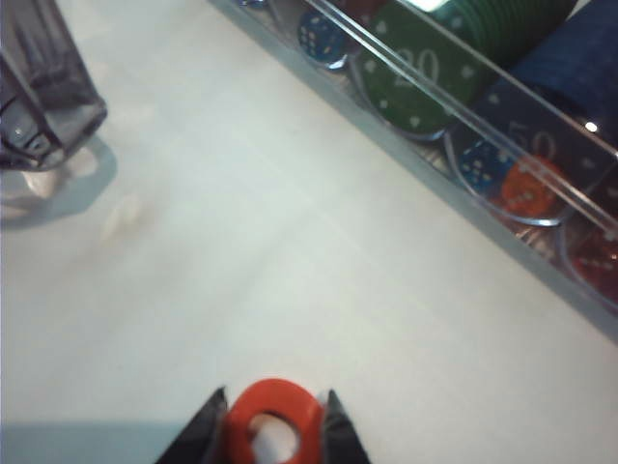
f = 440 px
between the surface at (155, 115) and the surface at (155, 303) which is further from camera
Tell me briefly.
Probably the surface at (155, 115).
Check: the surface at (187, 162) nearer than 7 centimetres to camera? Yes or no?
No.
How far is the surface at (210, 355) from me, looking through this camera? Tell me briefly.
11.3 centimetres from the camera.
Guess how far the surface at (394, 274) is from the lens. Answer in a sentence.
The surface at (394, 274) sits about 12.6 centimetres away.
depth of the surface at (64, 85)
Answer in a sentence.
That's 9.2 centimetres.
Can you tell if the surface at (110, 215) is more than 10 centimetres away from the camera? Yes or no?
Yes.
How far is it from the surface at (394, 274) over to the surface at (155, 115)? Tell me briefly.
About 9.1 centimetres.
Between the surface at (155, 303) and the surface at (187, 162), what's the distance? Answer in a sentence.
It comes to 4.5 centimetres.
